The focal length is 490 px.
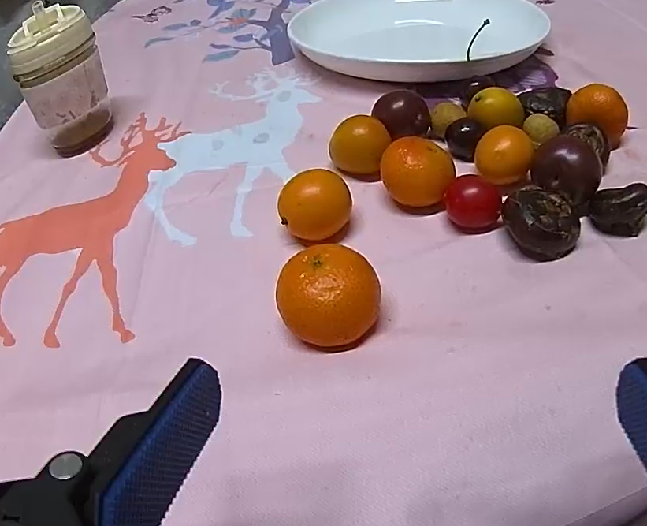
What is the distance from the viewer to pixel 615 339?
172 millimetres

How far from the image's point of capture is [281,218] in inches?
10.05

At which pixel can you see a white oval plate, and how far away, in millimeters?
[418,30], 462 millimeters

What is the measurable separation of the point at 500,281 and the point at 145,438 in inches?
7.20

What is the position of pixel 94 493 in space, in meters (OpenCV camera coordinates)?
(-0.042, 0.040, 0.072)

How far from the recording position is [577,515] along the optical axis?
139mm

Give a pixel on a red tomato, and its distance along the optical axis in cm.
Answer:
(470, 204), 24.0 cm

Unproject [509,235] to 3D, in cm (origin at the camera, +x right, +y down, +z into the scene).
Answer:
(9.8, -1.4, 24.2)

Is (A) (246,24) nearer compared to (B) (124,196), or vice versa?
(B) (124,196)

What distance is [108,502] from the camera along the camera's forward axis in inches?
2.75

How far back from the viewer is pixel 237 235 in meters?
0.279

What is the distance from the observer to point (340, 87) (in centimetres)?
39.3

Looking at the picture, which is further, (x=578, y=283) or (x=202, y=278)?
(x=202, y=278)

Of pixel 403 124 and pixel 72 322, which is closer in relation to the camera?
pixel 72 322

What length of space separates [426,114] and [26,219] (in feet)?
1.019

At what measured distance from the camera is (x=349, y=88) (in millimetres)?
388

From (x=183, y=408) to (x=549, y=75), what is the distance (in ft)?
1.309

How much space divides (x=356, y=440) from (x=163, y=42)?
0.556 metres

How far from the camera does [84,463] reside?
0.252ft

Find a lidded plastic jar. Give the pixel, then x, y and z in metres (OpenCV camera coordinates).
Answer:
[57,81], at (-0.229, -0.142, 0.341)
